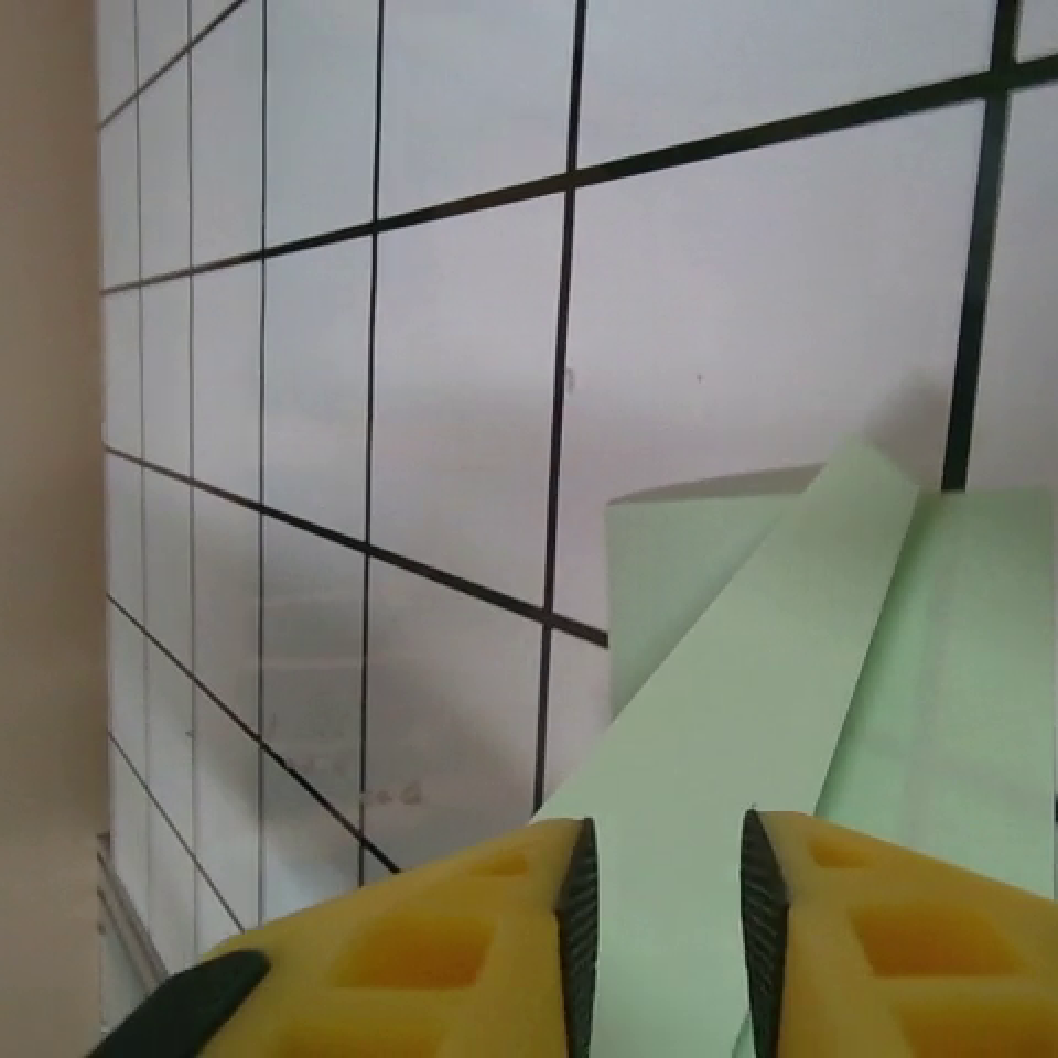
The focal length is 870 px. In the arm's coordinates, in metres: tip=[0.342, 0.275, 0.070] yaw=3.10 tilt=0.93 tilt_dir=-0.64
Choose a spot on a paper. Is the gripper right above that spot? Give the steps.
Paper: at (732, 721)
Where the gripper would land: (953, 761)
Offset right in the picture ~ -0.038 m
Offset up in the picture ~ 0.001 m
Picture right, in the arm's axes = (cos(yaw), sin(yaw)) = (cos(3.10), sin(3.10)) = (-0.999, 0.042)
Picture up, in the arm's axes = (-sin(yaw), cos(yaw)) = (-0.042, -0.999)
Move = offset right * picture right + offset up * picture up = -0.038 * (-0.999, 0.042) + 0.001 * (-0.042, -0.999) = (0.038, -0.003) m
Goal = tip + move = (0.342, 0.275) + (0.038, -0.003) = (0.380, 0.272) m
Length of the move = sqrt(0.038**2 + (-0.003)**2) = 0.038 m
Lined up (within 0.02 m)? 0.038 >= 0.02, so no
